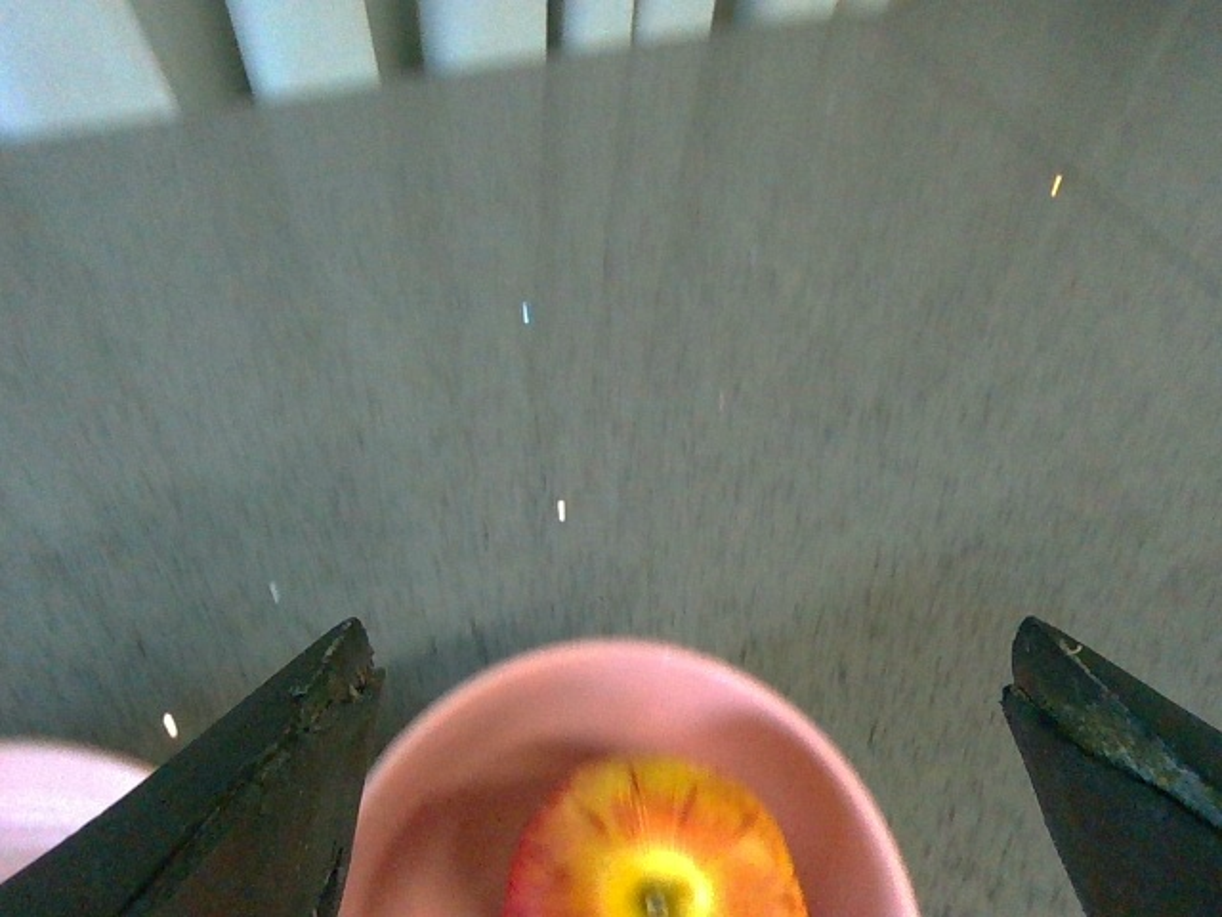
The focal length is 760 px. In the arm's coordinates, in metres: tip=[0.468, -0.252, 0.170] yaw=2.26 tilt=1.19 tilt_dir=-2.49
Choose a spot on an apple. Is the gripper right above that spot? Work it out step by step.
Apple: pixel (642, 835)
Where the gripper would land: (607, 796)
Offset right in the image ≈ 0.008 m
Offset up in the image ≈ -0.008 m
Image right, in the arm's axes = (cos(yaw), sin(yaw)) = (cos(2.26), sin(2.26)) = (-0.636, 0.772)
Image up, in the arm's axes = (-sin(yaw), cos(yaw)) = (-0.772, -0.636)
Move = offset right × image right + offset up × image up = 0.008 × (-0.636, 0.772) + (-0.008) × (-0.772, -0.636) = (0.001, 0.011) m
New position = tip + move = (0.468, -0.252) + (0.001, 0.011) = (0.469, -0.241) m
Length of the move = √(0.001² + 0.011²) = 0.011 m
Lined up (within 0.02 m)? 0.011 < 0.02, so yes
